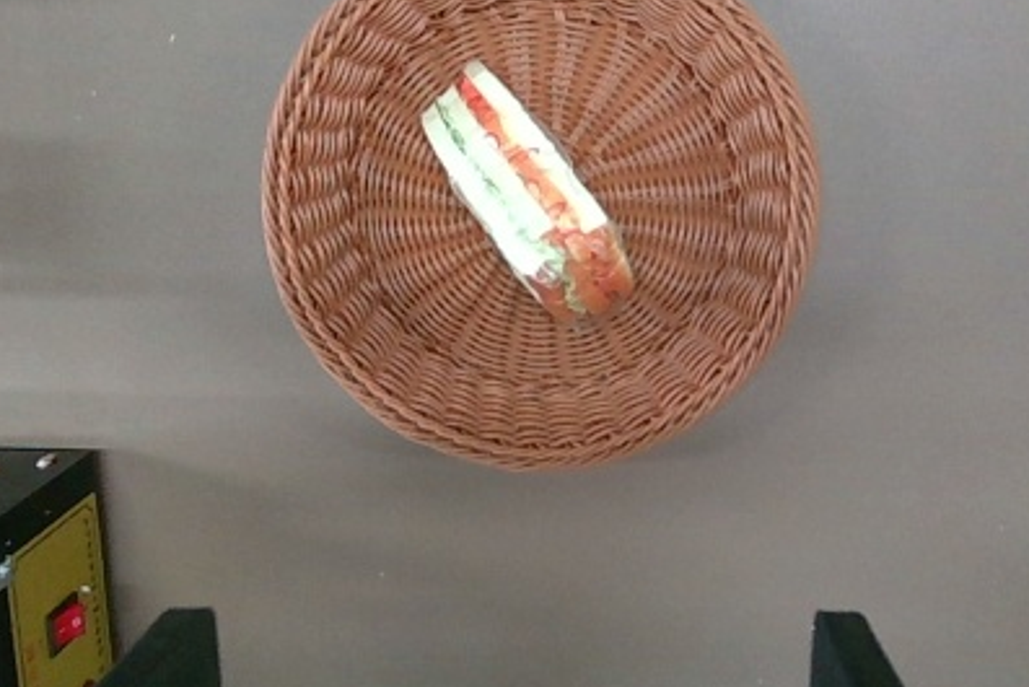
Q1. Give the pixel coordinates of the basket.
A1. (361,81)

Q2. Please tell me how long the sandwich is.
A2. 5.6 in

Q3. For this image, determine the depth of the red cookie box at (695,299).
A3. not visible

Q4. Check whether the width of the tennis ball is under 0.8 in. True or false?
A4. no tennis ball in view

